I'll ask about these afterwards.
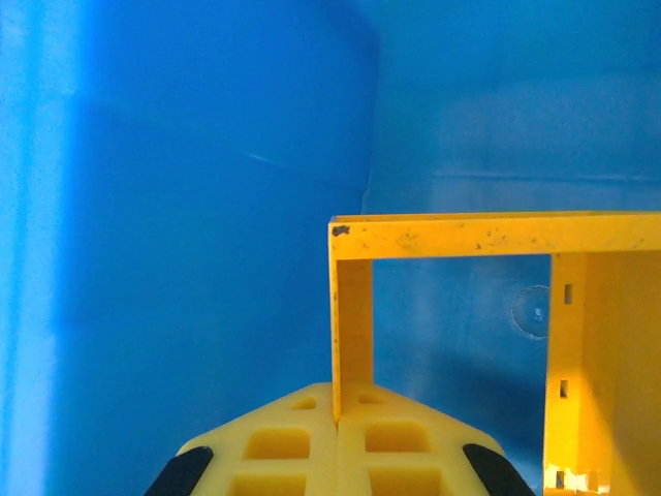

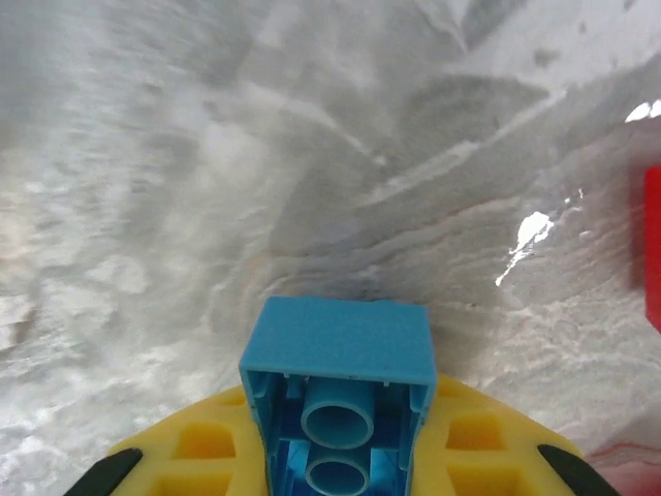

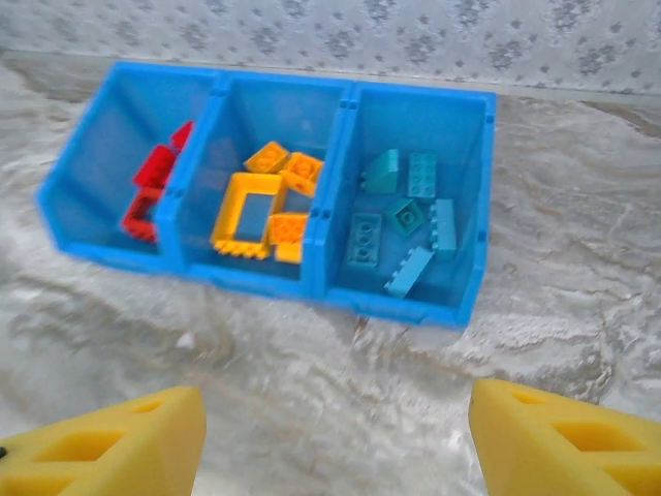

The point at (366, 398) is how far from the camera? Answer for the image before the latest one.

0.069m

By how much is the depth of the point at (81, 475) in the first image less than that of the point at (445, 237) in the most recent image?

0.372m

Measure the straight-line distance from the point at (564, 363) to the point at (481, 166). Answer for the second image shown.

0.051m

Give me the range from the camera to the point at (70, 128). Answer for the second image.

0.087m

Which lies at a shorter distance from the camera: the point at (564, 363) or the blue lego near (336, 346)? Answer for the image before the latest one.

the blue lego near (336, 346)

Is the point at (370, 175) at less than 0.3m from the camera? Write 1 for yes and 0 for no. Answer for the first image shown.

1

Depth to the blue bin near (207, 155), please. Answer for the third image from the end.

0.084m

